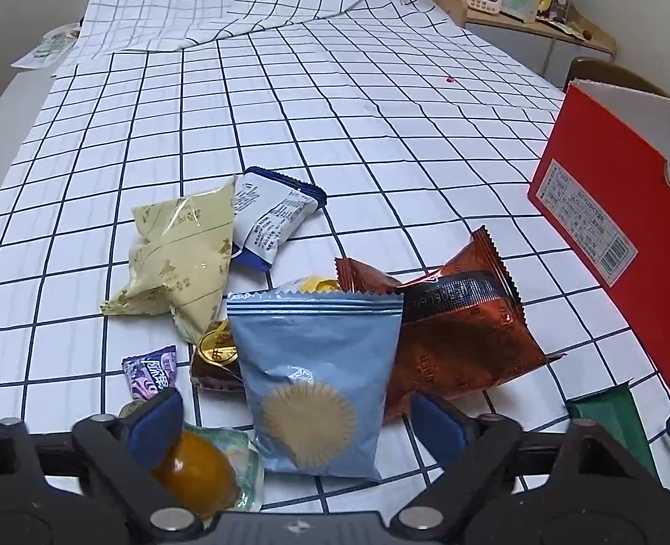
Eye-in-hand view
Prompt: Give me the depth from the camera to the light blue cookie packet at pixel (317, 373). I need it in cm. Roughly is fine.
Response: Its depth is about 15 centimetres.

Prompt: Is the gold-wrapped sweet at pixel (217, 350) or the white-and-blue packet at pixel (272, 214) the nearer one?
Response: The gold-wrapped sweet is closest.

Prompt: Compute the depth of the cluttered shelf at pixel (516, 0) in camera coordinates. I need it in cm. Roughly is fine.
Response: Its depth is about 75 centimetres.

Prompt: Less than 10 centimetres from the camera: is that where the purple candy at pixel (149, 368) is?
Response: No.

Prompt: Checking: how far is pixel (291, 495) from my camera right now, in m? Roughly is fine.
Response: It's roughly 0.16 metres from the lens.

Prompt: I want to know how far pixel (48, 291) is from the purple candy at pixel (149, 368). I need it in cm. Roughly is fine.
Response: The distance is about 10 centimetres.

